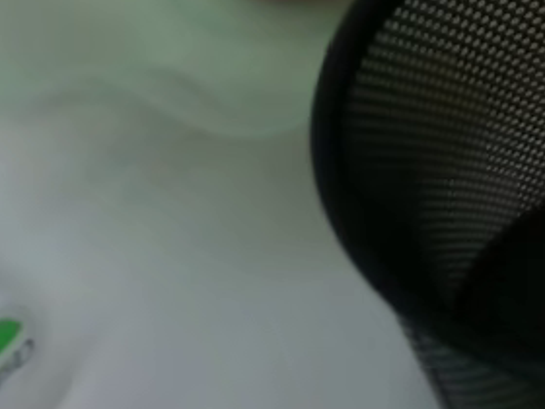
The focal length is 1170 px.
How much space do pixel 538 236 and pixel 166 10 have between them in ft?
0.416

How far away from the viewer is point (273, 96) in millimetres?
300

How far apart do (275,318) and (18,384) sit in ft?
0.205

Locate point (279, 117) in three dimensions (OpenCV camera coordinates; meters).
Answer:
(0.002, -0.022, 0.296)

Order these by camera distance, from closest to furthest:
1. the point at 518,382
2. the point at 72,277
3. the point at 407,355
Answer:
the point at 518,382 < the point at 407,355 < the point at 72,277

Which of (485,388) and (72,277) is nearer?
(485,388)

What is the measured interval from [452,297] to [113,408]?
0.081 metres

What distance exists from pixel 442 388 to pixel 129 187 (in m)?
0.138

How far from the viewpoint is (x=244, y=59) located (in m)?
0.307

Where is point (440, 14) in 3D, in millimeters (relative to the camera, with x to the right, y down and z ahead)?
(27, -30, 187)

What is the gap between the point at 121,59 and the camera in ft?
1.055

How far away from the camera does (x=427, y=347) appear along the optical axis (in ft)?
0.521

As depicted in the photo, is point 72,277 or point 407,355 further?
point 72,277

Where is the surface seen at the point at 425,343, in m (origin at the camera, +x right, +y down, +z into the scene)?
(0.020, 0.019, 0.157)

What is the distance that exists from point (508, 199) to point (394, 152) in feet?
0.187

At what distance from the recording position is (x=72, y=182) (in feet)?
1.008

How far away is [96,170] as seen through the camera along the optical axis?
30.7 cm

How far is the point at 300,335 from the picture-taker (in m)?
0.265

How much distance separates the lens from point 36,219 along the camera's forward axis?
30.5cm

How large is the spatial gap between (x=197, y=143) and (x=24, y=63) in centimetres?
4.7

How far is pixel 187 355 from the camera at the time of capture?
271 millimetres

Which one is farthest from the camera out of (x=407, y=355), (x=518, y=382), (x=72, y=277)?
(x=72, y=277)

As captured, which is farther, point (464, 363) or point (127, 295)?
point (127, 295)
